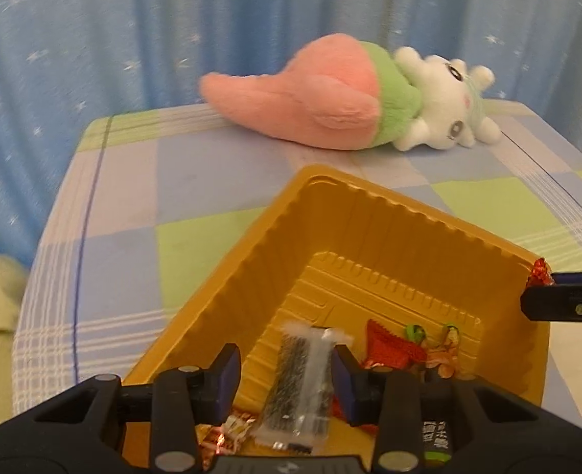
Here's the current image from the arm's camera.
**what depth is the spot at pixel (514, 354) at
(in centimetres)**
21.5

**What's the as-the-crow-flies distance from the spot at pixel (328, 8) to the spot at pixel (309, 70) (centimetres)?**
20.7

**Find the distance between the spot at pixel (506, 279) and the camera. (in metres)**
0.257

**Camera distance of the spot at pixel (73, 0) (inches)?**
15.8

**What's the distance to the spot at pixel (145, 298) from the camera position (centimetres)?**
28.5

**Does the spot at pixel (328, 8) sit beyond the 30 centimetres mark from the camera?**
yes

